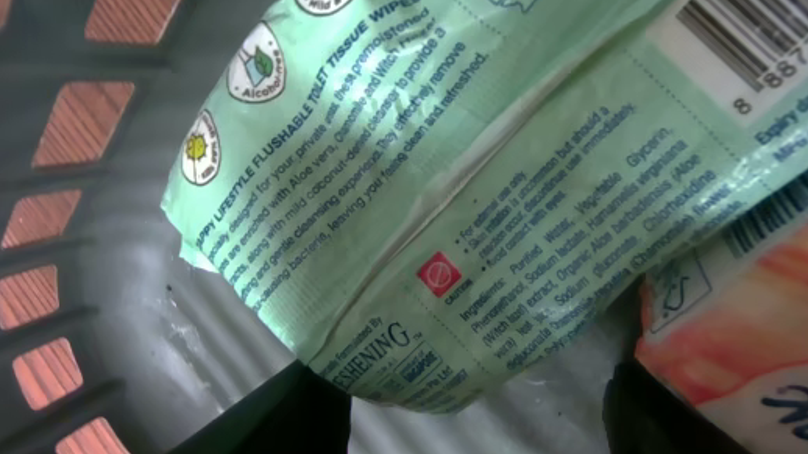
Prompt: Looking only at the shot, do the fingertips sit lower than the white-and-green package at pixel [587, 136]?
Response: Yes.

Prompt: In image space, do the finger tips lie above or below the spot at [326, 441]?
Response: Above.

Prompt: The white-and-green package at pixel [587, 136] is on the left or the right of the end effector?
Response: Right.

